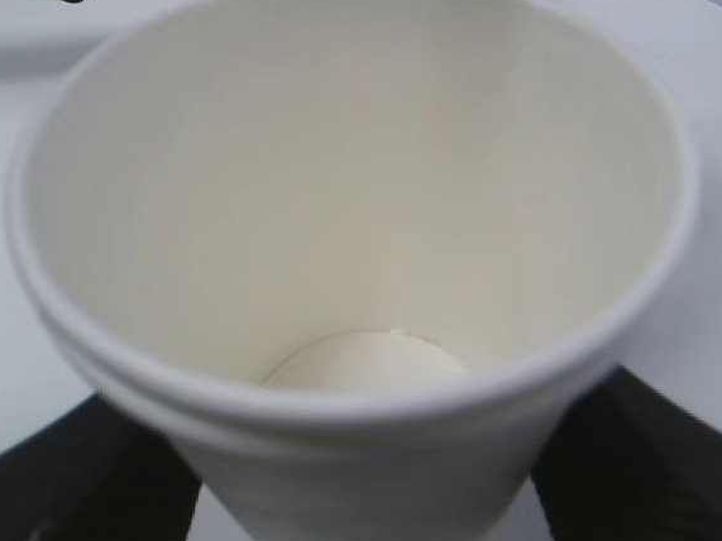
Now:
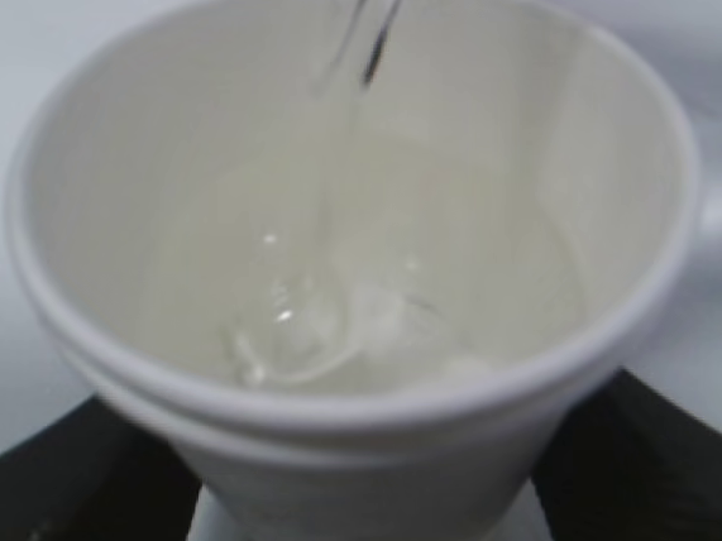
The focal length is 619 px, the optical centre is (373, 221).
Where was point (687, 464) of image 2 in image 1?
on the gripper
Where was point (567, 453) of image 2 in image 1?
on the gripper
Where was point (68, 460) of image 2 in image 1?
on the gripper
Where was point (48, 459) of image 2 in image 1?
on the gripper
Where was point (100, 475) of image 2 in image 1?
on the gripper
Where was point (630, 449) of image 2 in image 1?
on the gripper
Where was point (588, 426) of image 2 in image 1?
on the gripper
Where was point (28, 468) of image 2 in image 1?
on the gripper
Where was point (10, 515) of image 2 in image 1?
on the gripper
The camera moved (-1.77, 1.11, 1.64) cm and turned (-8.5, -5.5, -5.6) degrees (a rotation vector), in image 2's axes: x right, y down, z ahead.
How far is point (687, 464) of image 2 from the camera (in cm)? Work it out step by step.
Same point in image 1: it moves with the camera, so can't triangulate
Depth ≈ 7.0 cm
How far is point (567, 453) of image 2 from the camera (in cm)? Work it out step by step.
Same point in image 1: it moves with the camera, so can't triangulate
Depth ≈ 9.6 cm
